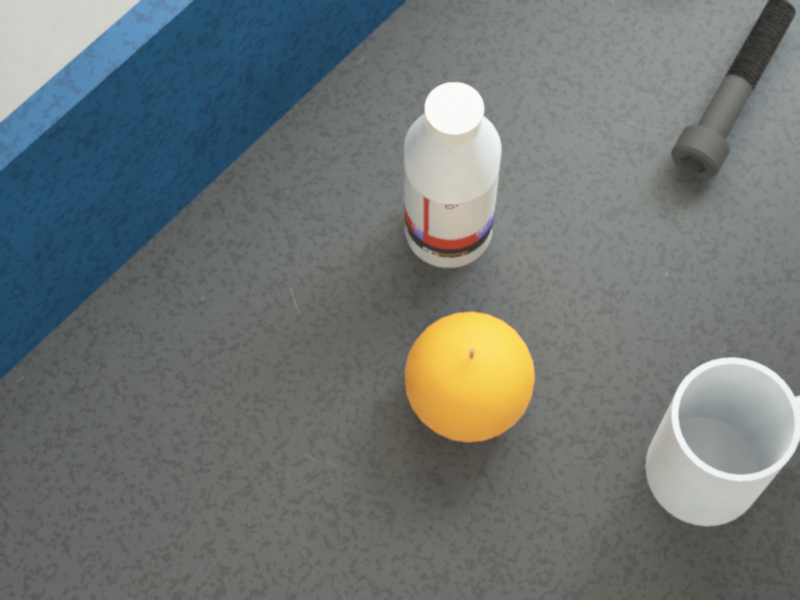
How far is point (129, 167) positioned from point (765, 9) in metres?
0.410

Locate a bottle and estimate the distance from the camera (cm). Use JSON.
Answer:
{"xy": [451, 178], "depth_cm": 80.4}

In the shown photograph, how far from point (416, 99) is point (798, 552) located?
356 mm

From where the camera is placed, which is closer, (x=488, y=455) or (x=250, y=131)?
(x=488, y=455)

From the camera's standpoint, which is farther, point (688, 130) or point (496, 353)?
point (688, 130)

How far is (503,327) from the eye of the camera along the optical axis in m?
0.831

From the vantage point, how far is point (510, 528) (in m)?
0.845

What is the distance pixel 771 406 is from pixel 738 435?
0.207 feet

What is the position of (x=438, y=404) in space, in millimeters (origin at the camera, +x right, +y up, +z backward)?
(21, -56, -815)

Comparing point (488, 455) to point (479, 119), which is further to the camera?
point (488, 455)

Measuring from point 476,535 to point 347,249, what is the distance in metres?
0.190

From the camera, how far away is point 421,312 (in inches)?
35.19

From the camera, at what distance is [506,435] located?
2.838 ft

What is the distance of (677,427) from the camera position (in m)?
0.767

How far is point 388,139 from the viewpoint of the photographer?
36.90 inches

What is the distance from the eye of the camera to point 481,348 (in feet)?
2.673

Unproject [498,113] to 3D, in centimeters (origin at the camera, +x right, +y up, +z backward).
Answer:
(6.1, 11.6, -94.3)

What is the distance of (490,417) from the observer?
2.677ft
